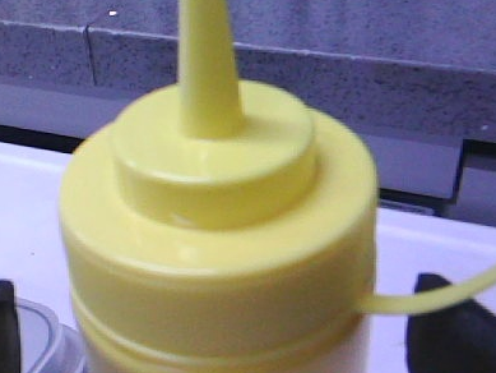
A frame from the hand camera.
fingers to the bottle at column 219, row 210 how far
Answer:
26 mm
